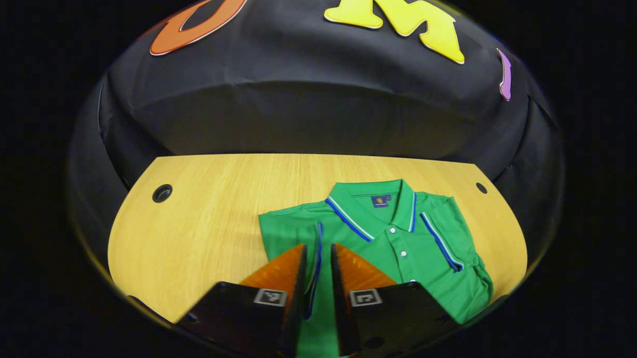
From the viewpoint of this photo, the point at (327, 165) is 338 millimeters away.
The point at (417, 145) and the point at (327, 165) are 244 millimeters apart.
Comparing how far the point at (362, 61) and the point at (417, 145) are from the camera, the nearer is the point at (362, 61).
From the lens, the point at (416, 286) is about 58 millimeters away.
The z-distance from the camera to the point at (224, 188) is 258 millimeters.
